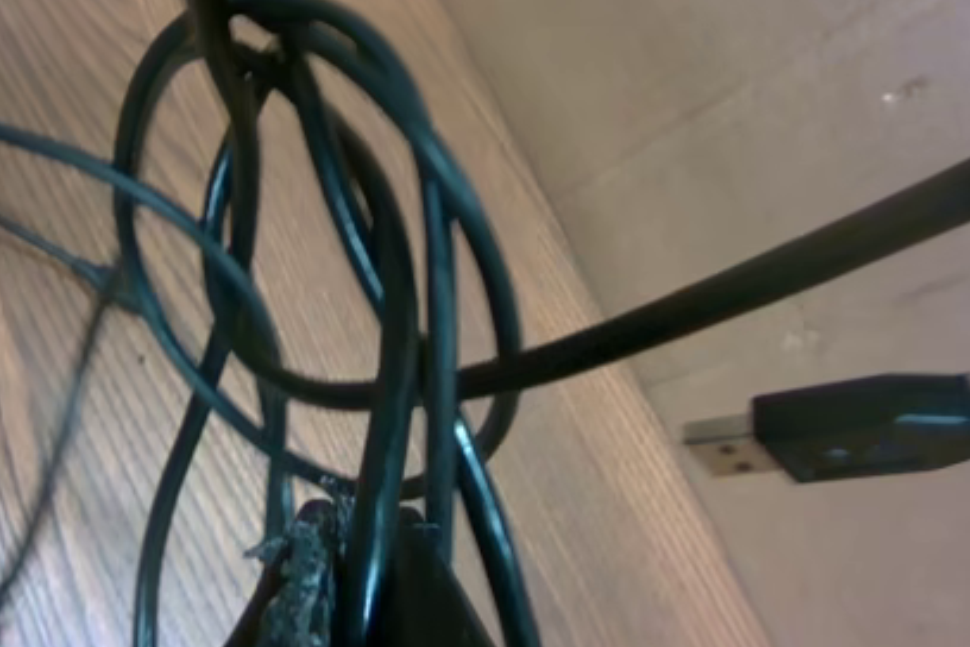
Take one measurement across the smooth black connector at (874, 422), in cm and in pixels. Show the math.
Physical size ≈ 1.3 cm
Endpoints: (870, 379), (879, 474)
Apparent size = √((879 − 870)² + (474 − 379)²) = 95 px
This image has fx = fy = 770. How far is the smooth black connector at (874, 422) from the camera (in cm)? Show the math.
Distance = focal length × physical size / apparent size = 770 × 1.3 / 95 = 10.5 cm
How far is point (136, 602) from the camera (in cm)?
31.1
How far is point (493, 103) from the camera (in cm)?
57.7
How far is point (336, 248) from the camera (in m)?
0.446
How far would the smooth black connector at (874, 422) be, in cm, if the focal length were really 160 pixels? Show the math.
Distance = focal length × physical size / apparent size = 160 × 1.3 / 95 = 2.2 cm
